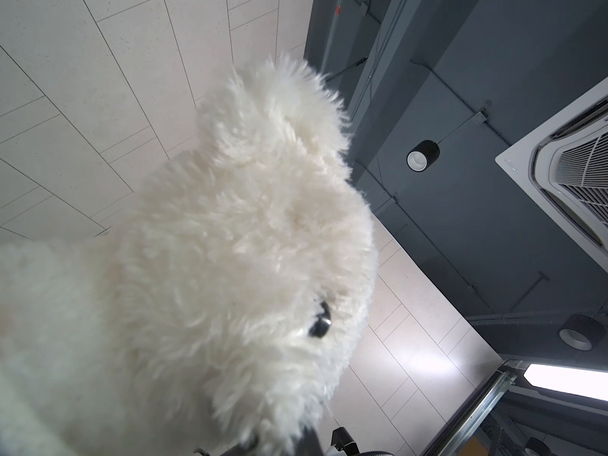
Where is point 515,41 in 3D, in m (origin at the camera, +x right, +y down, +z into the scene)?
(1.386, -1.148, 1.924)

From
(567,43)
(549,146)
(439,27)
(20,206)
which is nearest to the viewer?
(20,206)

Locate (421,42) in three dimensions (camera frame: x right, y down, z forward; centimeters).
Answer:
(92.8, -139.5, 225.3)

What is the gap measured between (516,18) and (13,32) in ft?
8.290

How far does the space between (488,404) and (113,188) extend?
1.179 m

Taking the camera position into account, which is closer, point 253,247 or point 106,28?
point 253,247

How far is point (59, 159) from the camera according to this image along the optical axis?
49.2cm

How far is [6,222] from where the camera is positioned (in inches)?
19.41

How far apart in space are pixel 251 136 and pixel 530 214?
3.073 m

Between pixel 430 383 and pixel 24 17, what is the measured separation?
1125mm

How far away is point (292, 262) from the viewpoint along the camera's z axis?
7.8 centimetres

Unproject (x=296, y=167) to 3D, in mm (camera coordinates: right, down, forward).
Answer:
(-3, -19, 87)

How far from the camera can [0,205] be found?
46.4 centimetres

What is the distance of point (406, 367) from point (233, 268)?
860 millimetres

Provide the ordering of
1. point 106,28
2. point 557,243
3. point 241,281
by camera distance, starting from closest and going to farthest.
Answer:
point 241,281 < point 106,28 < point 557,243

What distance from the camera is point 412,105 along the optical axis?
9.024 feet

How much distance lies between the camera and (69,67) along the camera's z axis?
0.406 m

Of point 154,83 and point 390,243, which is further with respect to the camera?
point 390,243

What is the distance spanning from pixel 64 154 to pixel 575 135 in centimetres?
195.4

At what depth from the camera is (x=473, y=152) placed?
2.534 meters

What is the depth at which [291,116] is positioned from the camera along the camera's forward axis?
85 millimetres

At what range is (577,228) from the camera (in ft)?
5.245

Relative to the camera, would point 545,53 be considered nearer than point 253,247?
No
